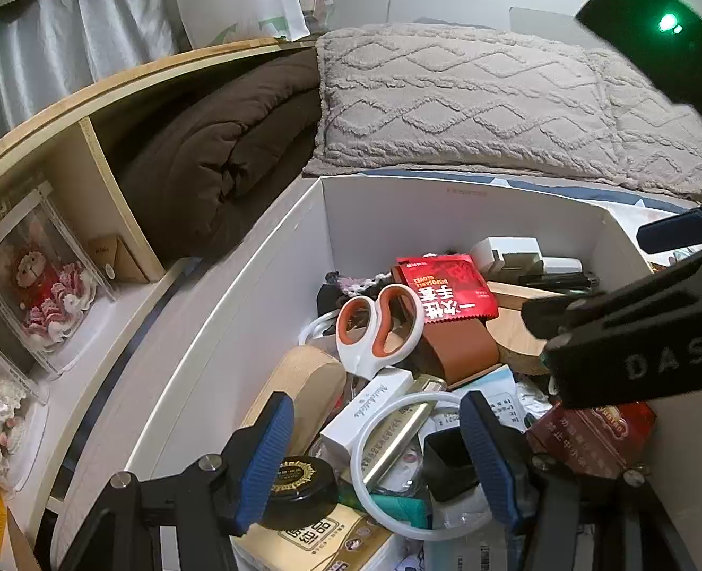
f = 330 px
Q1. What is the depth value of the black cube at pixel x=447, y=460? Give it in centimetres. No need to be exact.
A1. 12

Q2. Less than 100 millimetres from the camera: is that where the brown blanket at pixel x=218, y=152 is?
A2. No.

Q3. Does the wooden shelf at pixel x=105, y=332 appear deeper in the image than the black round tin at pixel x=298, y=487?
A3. Yes.

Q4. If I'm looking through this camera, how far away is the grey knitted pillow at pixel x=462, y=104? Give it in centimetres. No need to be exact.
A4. 53

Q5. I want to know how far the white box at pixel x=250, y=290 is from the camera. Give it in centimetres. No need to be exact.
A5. 19

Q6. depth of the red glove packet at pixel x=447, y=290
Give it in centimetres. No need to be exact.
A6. 22

